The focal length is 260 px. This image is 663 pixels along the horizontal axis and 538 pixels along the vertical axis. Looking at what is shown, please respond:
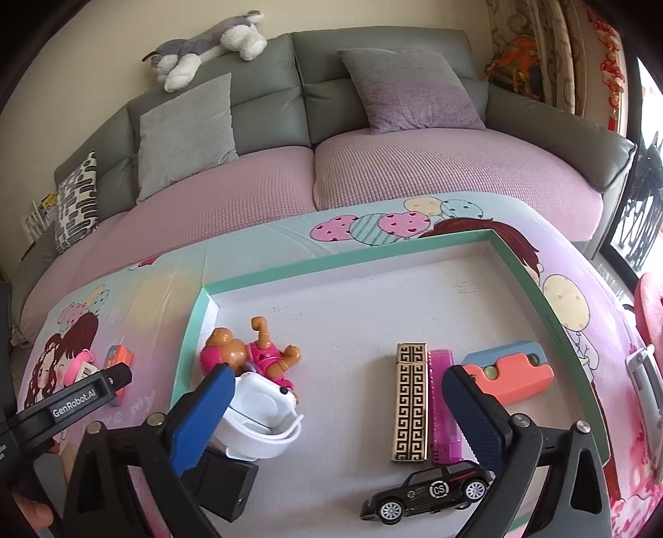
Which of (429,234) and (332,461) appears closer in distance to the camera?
(332,461)

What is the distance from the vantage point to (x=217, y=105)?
0.61 meters

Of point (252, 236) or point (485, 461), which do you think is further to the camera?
point (252, 236)

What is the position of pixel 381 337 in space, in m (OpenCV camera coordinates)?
(0.035, 0.034, 0.191)

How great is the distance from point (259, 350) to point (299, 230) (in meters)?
0.19

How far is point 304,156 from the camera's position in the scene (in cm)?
68.0

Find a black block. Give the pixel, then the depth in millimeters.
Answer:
(228,484), 107 millimeters

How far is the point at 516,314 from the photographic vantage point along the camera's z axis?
177 millimetres

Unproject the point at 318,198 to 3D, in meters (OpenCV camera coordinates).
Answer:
(-0.034, -0.178, 0.458)

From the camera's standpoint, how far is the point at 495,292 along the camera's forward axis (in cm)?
19.6

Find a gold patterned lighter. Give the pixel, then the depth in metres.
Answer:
(410,402), 0.139 metres

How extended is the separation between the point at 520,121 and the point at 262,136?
0.92 meters

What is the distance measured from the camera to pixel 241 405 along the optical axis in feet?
0.46

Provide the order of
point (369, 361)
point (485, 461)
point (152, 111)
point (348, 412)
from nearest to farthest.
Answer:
point (485, 461) < point (348, 412) < point (369, 361) < point (152, 111)

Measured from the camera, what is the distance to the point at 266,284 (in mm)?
231

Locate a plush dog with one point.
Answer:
(207, 46)

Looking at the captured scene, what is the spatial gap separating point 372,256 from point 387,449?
15.6 centimetres

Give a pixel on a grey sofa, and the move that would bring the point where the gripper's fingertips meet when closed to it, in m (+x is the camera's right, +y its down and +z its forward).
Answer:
(290,104), offset (-0.161, -0.702, 0.580)

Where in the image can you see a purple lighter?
[444,410]

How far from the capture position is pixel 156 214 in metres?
0.51

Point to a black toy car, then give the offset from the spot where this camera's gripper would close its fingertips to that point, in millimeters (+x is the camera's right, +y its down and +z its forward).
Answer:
(427, 493), offset (44, 63, -38)

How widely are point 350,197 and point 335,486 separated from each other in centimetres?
40.4

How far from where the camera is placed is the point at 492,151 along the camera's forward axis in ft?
1.49
